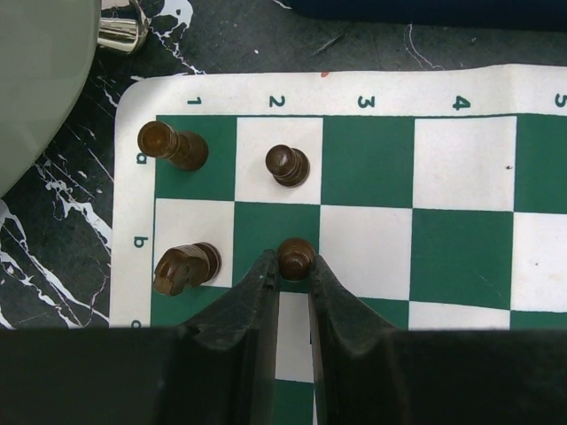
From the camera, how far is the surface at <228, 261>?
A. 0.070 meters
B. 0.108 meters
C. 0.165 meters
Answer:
C. 0.165 meters
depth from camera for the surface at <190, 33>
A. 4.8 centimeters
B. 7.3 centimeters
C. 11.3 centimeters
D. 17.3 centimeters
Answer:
D. 17.3 centimeters
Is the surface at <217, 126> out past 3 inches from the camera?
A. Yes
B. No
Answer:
A. Yes
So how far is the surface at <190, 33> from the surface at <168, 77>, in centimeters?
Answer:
2.2 centimeters
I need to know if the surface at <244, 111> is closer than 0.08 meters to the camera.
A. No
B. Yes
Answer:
A. No
